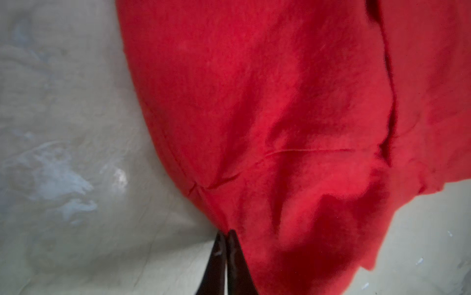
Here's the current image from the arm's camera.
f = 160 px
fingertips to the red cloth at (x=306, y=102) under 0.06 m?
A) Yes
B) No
B) No
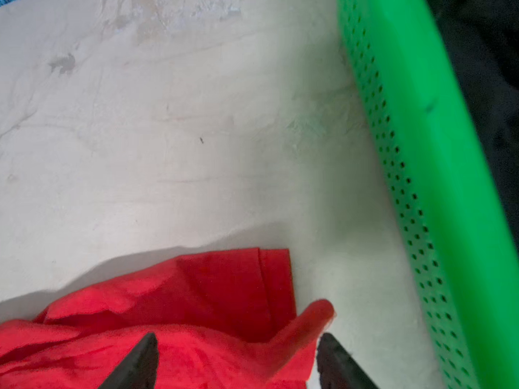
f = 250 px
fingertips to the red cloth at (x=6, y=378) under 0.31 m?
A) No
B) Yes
B) Yes
